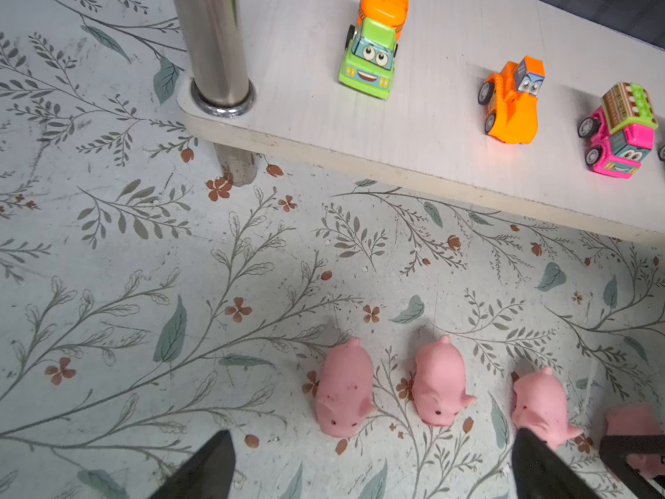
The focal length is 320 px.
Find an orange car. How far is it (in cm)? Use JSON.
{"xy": [510, 88], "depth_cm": 19.5}
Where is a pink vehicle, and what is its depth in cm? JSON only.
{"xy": [618, 129], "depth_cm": 20.7}
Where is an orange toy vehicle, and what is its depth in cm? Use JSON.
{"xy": [383, 3], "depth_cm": 16.7}
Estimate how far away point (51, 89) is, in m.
0.208
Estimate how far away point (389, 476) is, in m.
0.187
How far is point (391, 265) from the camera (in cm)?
23.2
